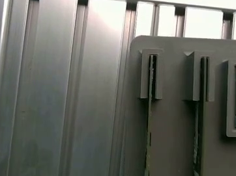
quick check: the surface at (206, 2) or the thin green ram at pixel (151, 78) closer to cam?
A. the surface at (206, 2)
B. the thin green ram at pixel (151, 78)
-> B. the thin green ram at pixel (151, 78)
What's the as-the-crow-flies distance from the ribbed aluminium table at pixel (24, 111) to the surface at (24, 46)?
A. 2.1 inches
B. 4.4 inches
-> A. 2.1 inches
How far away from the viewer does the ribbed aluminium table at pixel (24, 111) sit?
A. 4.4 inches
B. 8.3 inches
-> B. 8.3 inches
